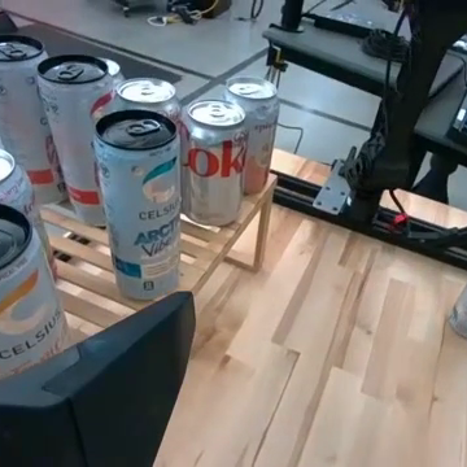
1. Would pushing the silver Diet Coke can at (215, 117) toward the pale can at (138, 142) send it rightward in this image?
No
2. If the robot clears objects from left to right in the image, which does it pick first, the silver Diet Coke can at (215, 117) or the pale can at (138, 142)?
The pale can
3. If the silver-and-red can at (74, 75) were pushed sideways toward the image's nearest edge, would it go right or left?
Left
